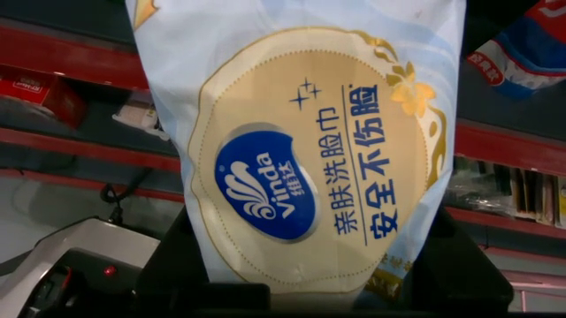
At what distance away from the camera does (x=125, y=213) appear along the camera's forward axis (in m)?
1.074

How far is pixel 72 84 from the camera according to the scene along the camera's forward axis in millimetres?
604

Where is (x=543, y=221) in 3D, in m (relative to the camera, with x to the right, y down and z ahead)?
(0.698, 0.165, 0.780)

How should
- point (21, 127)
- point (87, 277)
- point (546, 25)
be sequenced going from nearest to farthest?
point (546, 25) → point (21, 127) → point (87, 277)

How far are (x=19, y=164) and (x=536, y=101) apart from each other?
132.7 cm

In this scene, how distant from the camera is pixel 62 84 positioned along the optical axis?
56.7cm

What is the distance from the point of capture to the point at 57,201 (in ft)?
3.398

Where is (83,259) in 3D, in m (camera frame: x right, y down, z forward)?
(-0.576, 0.289, 0.841)

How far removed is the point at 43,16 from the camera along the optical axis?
0.257 m

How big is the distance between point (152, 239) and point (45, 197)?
0.497 meters

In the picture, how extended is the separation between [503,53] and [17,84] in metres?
0.753

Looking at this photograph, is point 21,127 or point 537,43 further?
point 21,127

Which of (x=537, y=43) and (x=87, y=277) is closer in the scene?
(x=537, y=43)

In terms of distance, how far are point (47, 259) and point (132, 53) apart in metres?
0.862

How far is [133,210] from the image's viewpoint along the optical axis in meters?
1.079

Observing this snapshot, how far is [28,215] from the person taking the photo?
3.356 feet

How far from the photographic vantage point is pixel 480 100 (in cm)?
32.4
